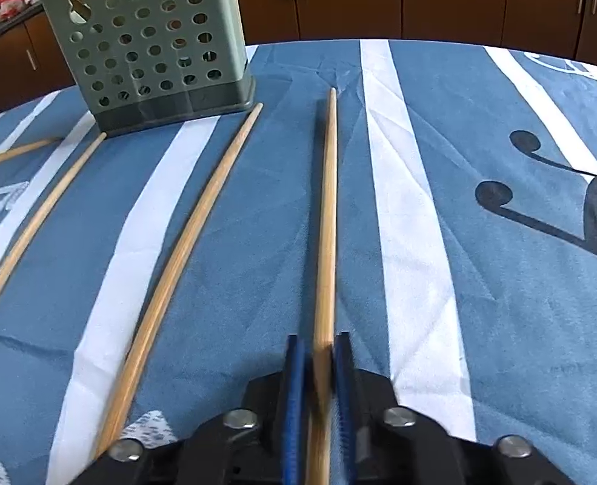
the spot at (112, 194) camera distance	213 millimeters.
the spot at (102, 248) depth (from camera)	182 millimeters.
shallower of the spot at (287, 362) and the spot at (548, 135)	The spot at (287, 362).
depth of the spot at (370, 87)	263 millimeters.
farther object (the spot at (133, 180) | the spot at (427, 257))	The spot at (133, 180).
